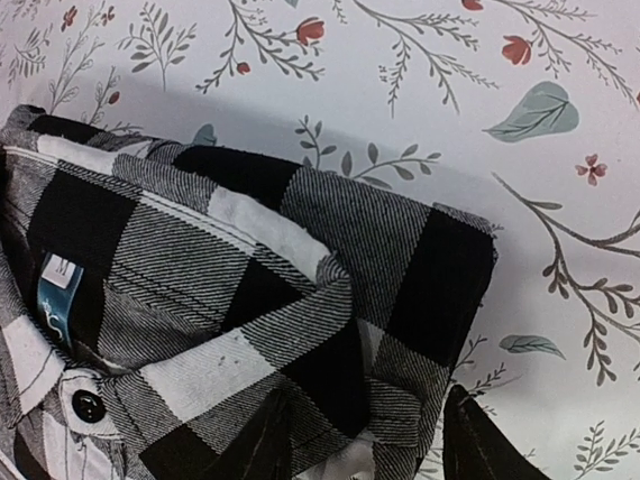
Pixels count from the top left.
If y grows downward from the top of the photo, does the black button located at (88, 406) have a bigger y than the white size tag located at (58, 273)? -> yes
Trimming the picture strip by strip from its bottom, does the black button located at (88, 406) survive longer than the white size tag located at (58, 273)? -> no
